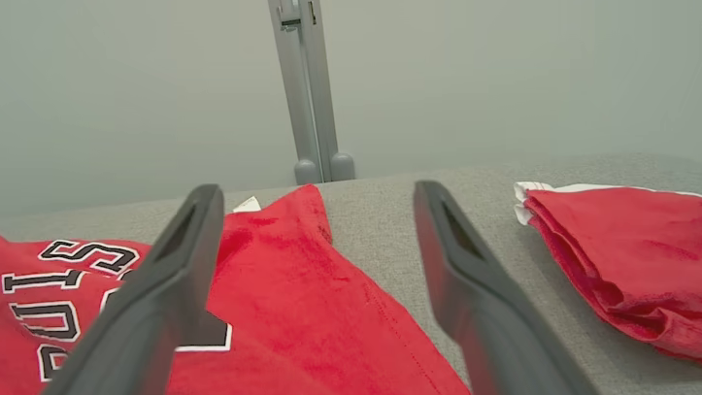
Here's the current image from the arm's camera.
nearest to cam (point (590, 303)|point (186, 68))	Point (590, 303).
distant one of point (697, 185), point (676, 43)	Point (676, 43).
camera depth of point (350, 23)	59.9 cm.
Euclidean distance point (186, 68) to point (251, 71)	8.9 cm.
